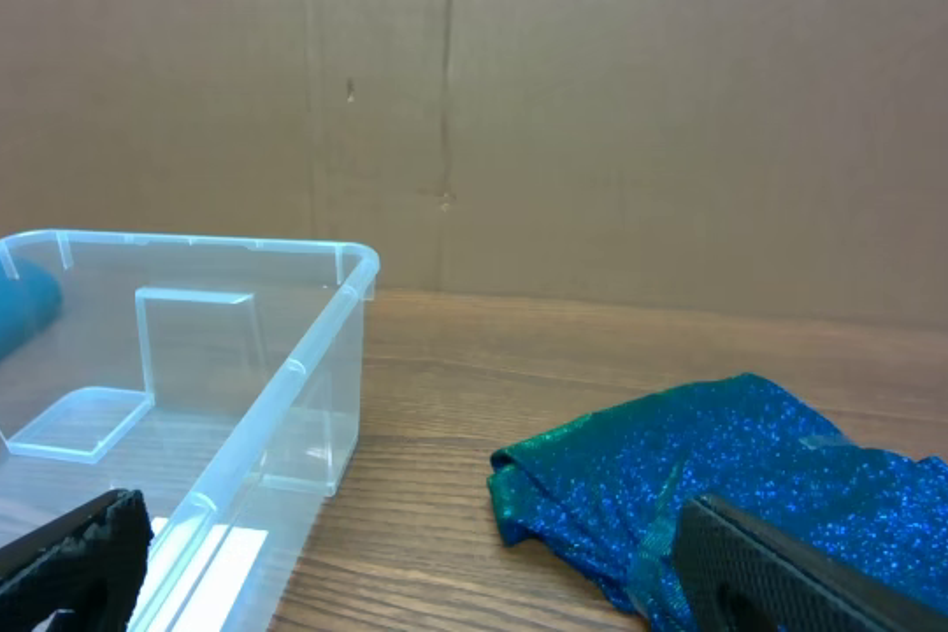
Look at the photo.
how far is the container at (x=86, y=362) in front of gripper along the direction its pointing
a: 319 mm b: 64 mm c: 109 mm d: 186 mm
a
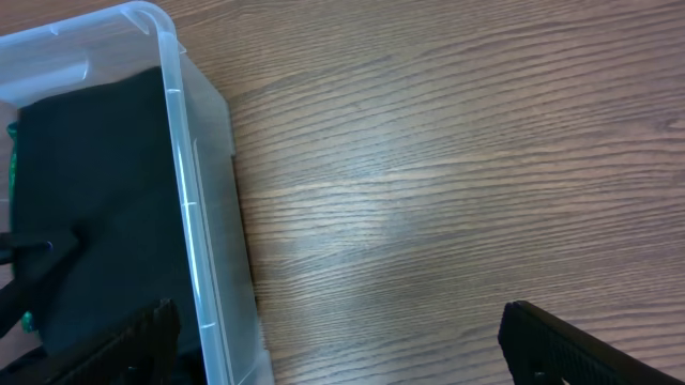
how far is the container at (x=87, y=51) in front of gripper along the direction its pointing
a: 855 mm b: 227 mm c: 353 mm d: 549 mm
b
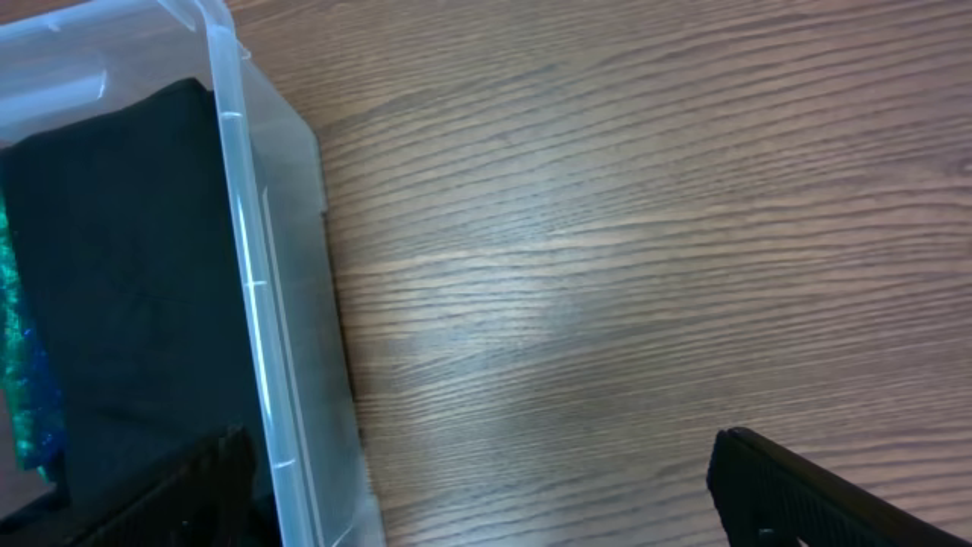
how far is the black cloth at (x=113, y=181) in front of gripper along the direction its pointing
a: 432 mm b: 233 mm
b
